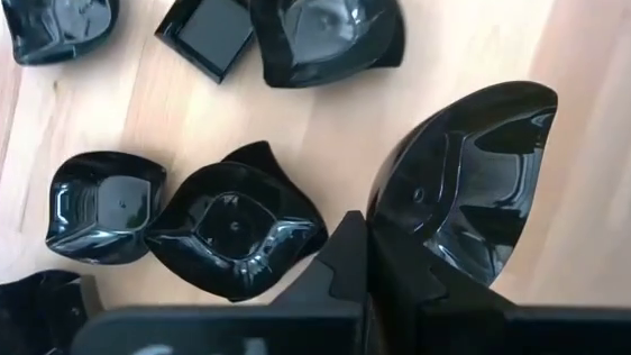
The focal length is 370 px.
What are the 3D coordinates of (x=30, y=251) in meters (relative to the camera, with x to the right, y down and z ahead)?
(-0.241, 0.062, 0.315)

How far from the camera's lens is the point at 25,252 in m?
0.316

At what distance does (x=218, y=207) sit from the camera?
252 mm

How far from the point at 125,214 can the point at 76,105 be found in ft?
0.337

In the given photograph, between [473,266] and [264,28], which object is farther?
[264,28]

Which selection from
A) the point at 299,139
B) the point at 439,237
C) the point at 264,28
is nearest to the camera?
the point at 439,237

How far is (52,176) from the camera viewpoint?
12.04 inches

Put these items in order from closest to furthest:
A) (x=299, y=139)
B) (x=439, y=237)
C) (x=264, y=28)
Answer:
(x=439, y=237)
(x=264, y=28)
(x=299, y=139)

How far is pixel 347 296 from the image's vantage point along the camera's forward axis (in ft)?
0.200

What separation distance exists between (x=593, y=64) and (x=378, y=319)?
0.879ft

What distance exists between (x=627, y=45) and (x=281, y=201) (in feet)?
0.861

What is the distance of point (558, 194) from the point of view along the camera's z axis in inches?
10.22

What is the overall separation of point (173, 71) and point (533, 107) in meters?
0.252

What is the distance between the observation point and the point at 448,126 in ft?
0.393

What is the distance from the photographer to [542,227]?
0.263m

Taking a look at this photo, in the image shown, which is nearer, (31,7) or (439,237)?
(439,237)

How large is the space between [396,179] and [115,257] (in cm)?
24.9

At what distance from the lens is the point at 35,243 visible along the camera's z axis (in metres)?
0.313

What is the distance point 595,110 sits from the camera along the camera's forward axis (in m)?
0.251

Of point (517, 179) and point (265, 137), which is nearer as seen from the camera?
point (517, 179)

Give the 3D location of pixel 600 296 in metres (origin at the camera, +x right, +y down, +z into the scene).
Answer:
(0.210, 0.087, 0.263)

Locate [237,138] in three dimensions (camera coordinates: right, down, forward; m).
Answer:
(-0.060, -0.030, 0.283)

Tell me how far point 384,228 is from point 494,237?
6.2 cm
